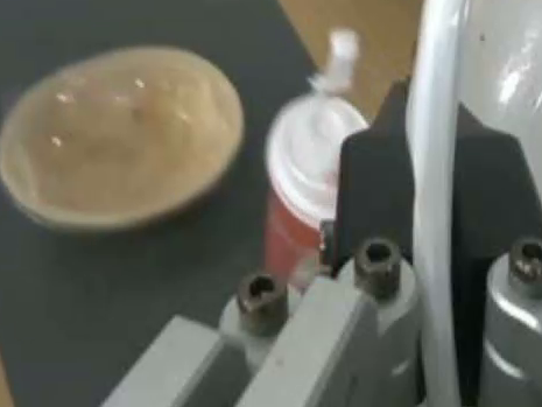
Operator: How far away does the point at <222, 41> sit from the point where this was shot in metres? Format: JSON
Robot: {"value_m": 0.717}
Operator: What is the direct line distance between the point at <22, 21> and the point at <143, 174> in metres? Format: JSON
Robot: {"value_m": 0.210}
Operator: From the camera's point of view, is the point at <78, 118> or the point at <22, 21> farther away? Format: JSON
Robot: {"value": "point at <22, 21>"}
Operator: Estimate the distance between the camera and the point at <120, 304>. Give it in metres. Format: JSON
Robot: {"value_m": 0.563}
Operator: Estimate the real-world distance between the point at <2, 317> and the point at <222, 41>. Give it in metres. Format: JSON
Robot: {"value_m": 0.328}
